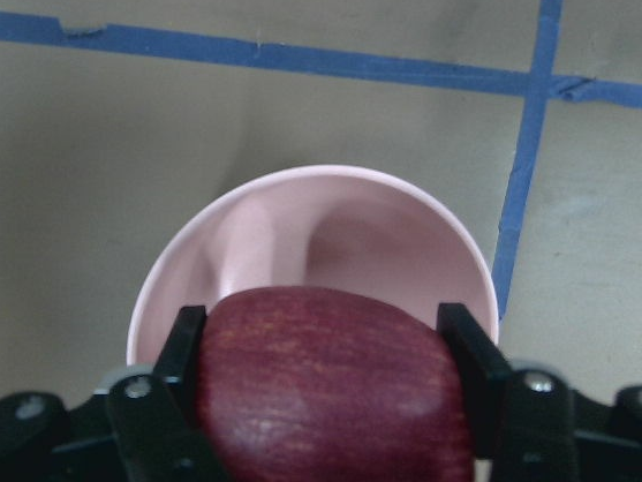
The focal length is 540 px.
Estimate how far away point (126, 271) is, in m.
0.214
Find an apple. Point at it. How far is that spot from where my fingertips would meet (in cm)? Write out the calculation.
Where the fingertips would meet: at (321, 334), depth ≈ 15.9 cm
Apple: at (325, 384), depth ≈ 12.5 cm
Ahead = object depth - fingertip depth = 12.5 - 15.9 = -3.4 cm
Right of the fingertips ≈ -0.1 cm
Down from the fingertips ≈ 0.4 cm
Distance = √(ahead² + right² + down²) = √((-3.4)² + (-0.1)² + 0.4²) = 3.4 cm
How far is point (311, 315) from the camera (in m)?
0.142
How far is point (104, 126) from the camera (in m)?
0.202
